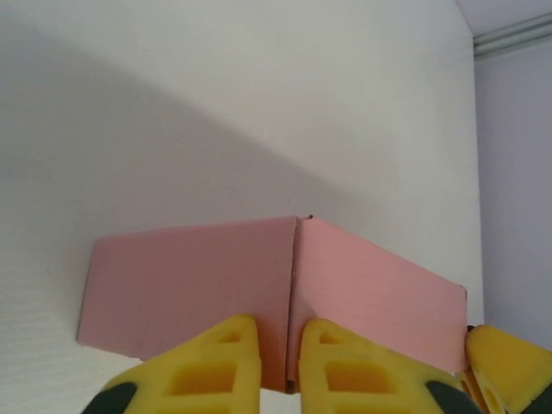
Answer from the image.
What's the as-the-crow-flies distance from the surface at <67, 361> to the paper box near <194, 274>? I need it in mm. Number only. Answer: 75
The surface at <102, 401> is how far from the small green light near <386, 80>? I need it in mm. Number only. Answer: Not found
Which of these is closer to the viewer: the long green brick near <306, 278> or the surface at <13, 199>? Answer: Long green brick not found
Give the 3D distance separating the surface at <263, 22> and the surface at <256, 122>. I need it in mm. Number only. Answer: 66
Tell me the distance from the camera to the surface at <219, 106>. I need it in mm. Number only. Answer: 204
